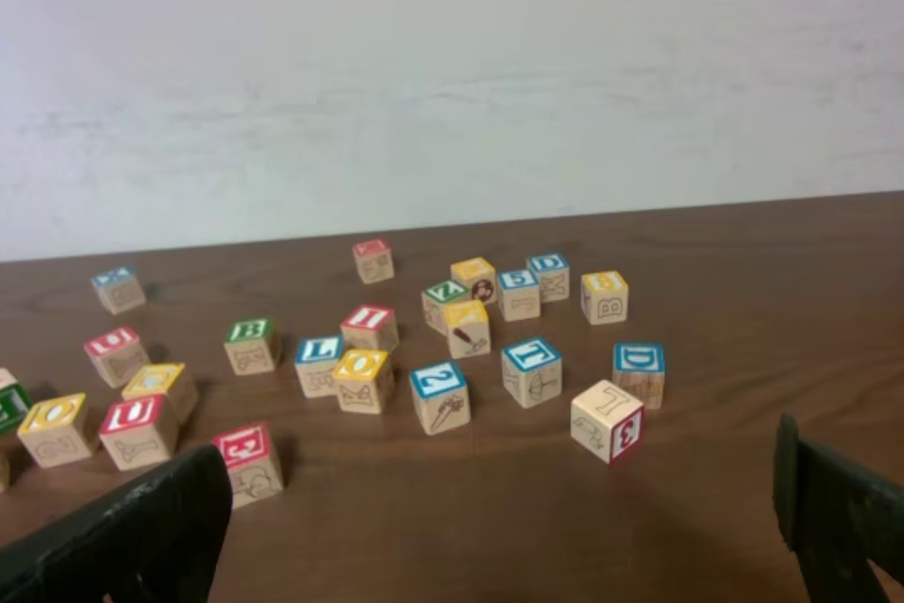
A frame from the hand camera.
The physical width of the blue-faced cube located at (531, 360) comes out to 40 mm.
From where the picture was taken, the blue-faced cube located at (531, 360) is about 348 mm away.
